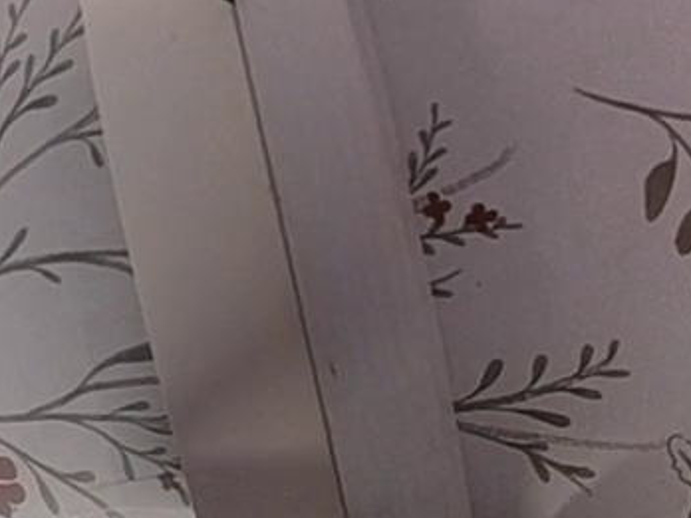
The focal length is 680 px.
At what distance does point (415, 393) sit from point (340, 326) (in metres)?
0.015

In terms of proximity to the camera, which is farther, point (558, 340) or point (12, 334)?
point (12, 334)

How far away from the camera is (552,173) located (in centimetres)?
9.3

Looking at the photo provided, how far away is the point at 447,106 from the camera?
0.313ft

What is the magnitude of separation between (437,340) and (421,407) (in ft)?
0.033

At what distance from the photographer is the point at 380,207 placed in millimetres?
96

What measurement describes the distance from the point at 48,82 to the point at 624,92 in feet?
0.313

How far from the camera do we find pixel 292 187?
0.098m

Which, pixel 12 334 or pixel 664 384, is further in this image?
pixel 12 334

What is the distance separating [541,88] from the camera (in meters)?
0.092

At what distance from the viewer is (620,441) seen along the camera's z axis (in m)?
0.094

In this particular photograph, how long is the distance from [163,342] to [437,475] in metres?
0.049

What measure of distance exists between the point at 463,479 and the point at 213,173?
60mm

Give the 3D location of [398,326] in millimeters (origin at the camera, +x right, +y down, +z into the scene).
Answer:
(8, 10, 97)

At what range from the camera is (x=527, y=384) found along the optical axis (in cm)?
9.7

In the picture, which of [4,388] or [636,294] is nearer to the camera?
[636,294]

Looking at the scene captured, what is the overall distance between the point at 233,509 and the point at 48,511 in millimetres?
43

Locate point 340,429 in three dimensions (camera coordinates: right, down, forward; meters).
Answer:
(-0.001, 0.026, 0.101)

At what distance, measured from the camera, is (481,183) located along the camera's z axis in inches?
3.76

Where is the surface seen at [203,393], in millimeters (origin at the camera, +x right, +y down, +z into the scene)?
(-23, 22, 107)

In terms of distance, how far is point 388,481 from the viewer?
0.326 ft
